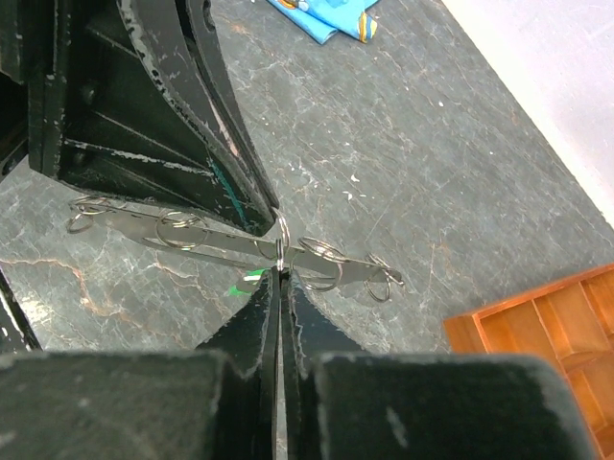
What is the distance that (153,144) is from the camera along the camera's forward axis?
135 mm

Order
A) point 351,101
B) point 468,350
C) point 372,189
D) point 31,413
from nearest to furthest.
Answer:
1. point 31,413
2. point 468,350
3. point 372,189
4. point 351,101

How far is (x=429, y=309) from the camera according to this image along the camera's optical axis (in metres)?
0.461

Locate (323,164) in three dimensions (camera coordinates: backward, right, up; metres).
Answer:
(-0.475, 0.018, 0.075)

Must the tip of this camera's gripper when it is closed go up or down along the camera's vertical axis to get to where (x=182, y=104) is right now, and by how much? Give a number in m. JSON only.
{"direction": "up", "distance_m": 0.052}

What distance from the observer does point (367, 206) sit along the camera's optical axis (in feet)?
1.565

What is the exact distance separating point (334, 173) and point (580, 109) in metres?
0.416

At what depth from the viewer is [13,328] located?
309mm

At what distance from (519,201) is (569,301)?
5.70 inches

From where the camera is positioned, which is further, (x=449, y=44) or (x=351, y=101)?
(x=449, y=44)

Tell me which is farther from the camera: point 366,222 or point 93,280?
point 366,222

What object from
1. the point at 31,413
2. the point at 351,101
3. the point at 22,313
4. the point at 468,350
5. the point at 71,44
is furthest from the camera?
the point at 351,101

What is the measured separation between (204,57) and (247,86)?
14.58 inches

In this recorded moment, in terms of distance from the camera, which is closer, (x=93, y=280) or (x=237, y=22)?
(x=93, y=280)

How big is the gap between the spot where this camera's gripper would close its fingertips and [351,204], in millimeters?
329

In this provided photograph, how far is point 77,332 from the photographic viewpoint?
0.326 metres

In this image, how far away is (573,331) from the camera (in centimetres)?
50.9

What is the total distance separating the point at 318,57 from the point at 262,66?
0.081 metres

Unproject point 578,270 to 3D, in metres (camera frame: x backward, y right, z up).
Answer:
(-0.573, 0.364, -0.055)

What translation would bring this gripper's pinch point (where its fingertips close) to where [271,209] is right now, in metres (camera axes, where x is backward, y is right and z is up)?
(-0.012, -0.004, 0.025)

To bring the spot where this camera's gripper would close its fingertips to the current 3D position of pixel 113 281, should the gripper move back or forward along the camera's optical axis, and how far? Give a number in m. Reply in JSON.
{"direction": "forward", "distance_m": 0.200}

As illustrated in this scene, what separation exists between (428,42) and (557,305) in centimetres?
40.5

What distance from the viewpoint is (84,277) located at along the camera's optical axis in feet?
1.120

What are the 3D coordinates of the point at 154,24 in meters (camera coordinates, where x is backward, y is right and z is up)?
(-0.096, -0.036, 0.049)

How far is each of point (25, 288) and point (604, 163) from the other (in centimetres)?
75.2

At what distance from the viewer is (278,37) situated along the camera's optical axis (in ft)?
1.695

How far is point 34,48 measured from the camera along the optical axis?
92 mm
